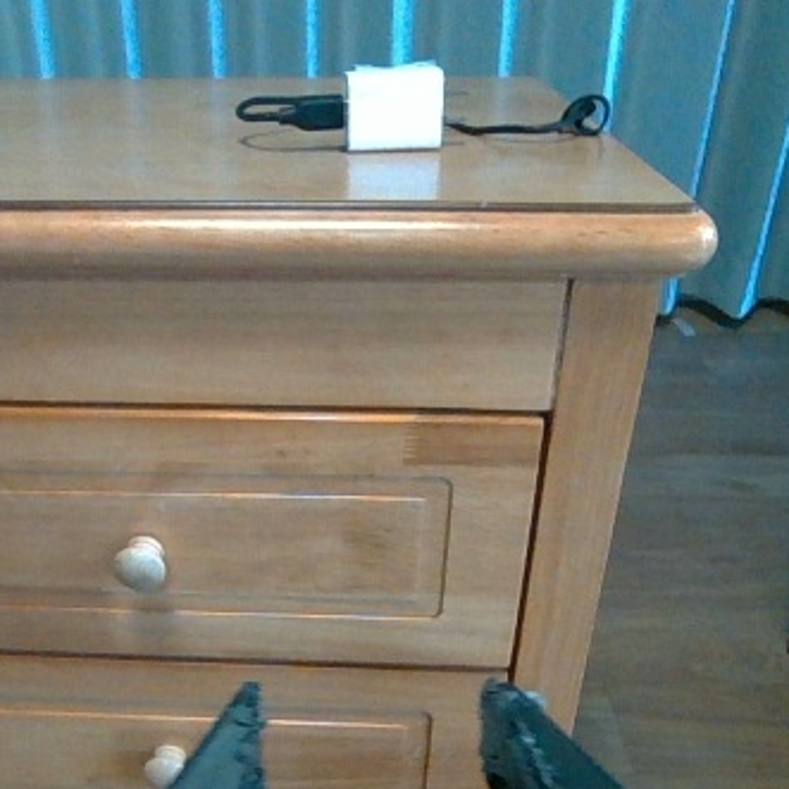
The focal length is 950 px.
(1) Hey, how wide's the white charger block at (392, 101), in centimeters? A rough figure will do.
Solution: 5
